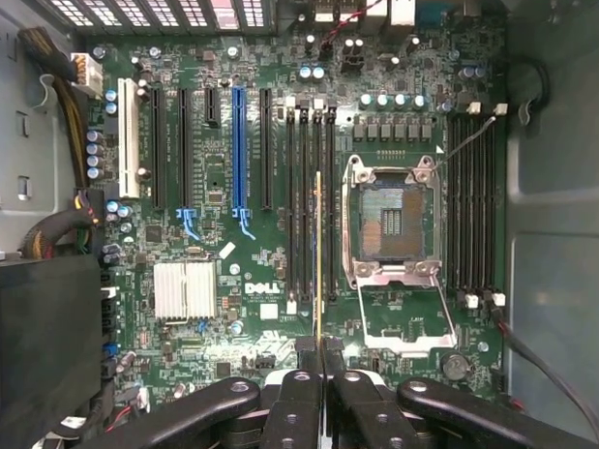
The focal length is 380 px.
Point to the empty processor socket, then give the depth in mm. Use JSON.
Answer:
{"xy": [394, 223], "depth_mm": 294}

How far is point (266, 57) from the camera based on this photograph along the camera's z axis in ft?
0.96

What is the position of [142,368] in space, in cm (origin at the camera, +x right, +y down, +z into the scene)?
(-12.2, 11.2, 29.2)

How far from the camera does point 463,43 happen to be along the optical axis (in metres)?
0.30

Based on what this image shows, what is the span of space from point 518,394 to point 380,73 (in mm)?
268

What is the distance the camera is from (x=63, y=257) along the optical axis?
0.23m

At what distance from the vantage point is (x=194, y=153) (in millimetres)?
292

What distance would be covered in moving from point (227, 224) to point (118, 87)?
0.434ft

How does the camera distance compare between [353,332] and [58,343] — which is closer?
[58,343]

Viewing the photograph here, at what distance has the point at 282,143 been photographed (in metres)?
0.29

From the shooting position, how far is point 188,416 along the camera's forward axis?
0.282 feet

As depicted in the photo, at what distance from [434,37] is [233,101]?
0.16 meters

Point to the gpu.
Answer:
[320,247]

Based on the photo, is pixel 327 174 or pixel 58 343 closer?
pixel 58 343

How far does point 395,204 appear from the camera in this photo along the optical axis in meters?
0.29

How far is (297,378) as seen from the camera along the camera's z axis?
4.25 inches

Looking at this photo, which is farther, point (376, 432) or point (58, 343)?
point (58, 343)

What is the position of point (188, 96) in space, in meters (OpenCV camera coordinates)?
(-0.084, -0.096, 0.288)

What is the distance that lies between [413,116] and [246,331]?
0.691 feet
